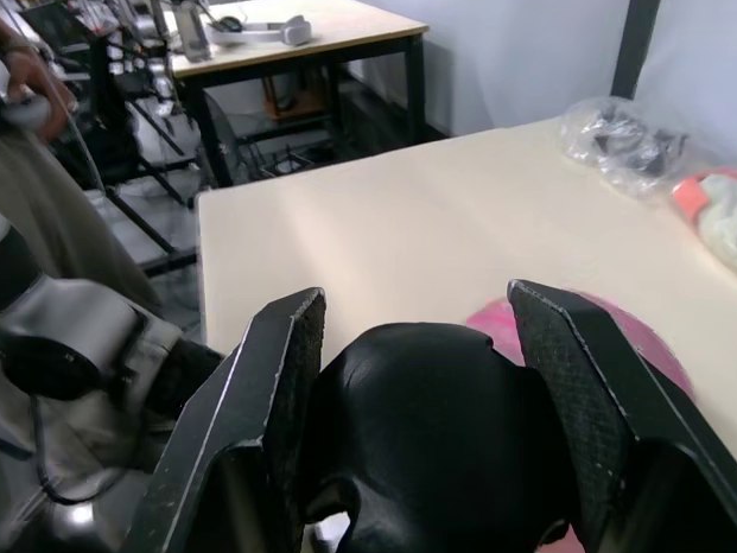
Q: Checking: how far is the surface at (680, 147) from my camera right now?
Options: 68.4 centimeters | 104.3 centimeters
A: 68.4 centimeters
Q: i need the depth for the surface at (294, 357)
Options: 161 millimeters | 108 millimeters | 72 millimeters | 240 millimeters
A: 72 millimeters
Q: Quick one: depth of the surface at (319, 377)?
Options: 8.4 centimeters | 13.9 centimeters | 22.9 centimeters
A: 8.4 centimeters
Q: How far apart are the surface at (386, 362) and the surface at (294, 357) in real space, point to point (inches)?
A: 0.6 inches
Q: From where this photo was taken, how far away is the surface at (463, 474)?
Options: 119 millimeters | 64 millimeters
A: 64 millimeters
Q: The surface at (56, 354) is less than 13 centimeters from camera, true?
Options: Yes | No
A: No
